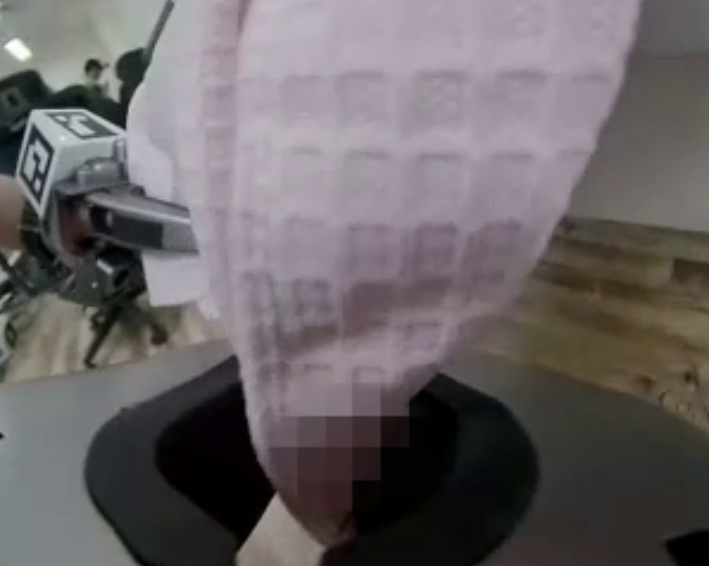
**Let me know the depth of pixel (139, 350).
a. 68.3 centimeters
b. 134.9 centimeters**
b.

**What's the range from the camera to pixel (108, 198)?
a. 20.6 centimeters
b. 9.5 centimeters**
a.

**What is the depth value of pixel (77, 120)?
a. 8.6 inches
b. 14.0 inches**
a.

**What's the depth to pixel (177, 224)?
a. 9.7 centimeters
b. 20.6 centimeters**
b.

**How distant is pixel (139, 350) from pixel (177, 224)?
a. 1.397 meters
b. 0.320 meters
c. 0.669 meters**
a.

